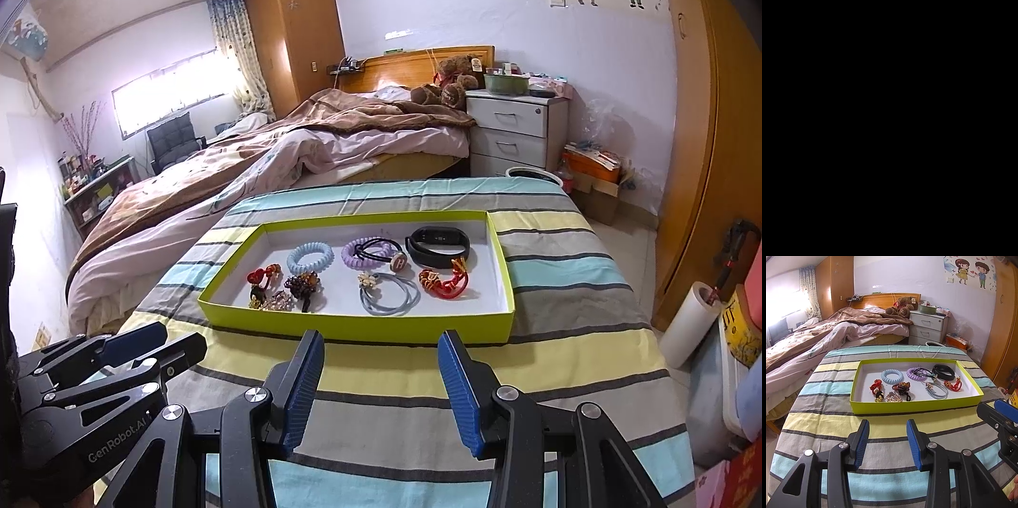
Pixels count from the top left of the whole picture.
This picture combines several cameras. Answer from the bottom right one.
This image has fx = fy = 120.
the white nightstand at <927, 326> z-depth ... 116.9 centimetres
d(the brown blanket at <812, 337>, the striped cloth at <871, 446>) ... 94.2 centimetres
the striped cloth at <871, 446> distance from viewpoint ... 16.2 centimetres
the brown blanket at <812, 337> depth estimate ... 74.1 centimetres
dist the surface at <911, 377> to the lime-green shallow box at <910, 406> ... 10.5 centimetres
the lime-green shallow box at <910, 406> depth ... 19.8 centimetres
